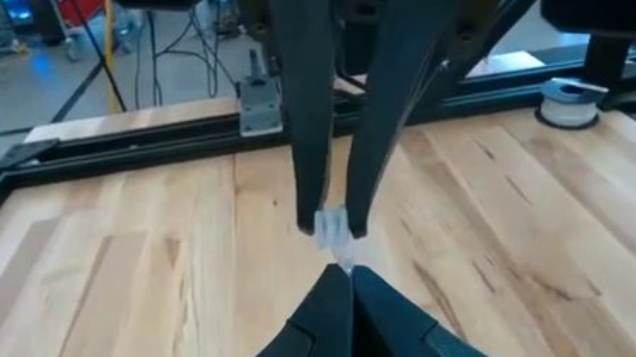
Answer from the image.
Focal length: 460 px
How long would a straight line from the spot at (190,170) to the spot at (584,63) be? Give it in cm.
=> 48.8 centimetres.
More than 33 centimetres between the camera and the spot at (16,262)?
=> Yes.
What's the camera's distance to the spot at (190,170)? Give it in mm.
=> 524 millimetres.
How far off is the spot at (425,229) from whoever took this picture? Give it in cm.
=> 39.8 centimetres.
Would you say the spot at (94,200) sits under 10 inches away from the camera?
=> No.
